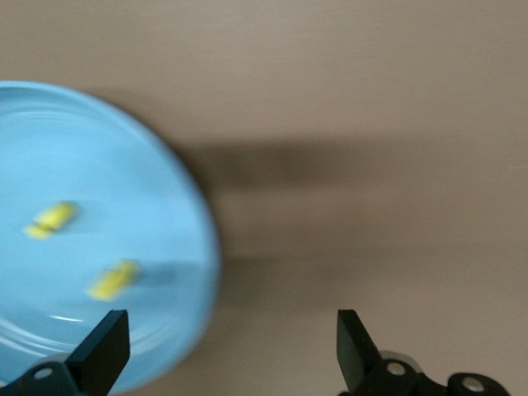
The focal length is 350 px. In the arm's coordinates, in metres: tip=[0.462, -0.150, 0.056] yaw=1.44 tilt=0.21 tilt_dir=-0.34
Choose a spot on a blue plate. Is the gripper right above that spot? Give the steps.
Blue plate: pixel (44, 145)
Spot straight below the gripper: (243, 254)
Error right in the picture: about -0.113 m
Error up in the picture: about 0.072 m
Picture right, in the arm's axes = (cos(yaw), sin(yaw)) = (cos(1.44), sin(1.44)) = (0.130, 0.991)
Picture up, in the arm's axes = (-sin(yaw), cos(yaw)) = (-0.991, 0.130)
Move = error right * picture right + error up * picture up = -0.113 * (0.130, 0.991) + 0.072 * (-0.991, 0.130) = (-0.086, -0.103) m
Target = tip + move = (0.462, -0.150) + (-0.086, -0.103) = (0.376, -0.253) m
Distance to move = sqrt((-0.086)^2 + (-0.103)^2) = 0.134 m
Lined up (within 0.02 m)? 0.134 >= 0.02, so no
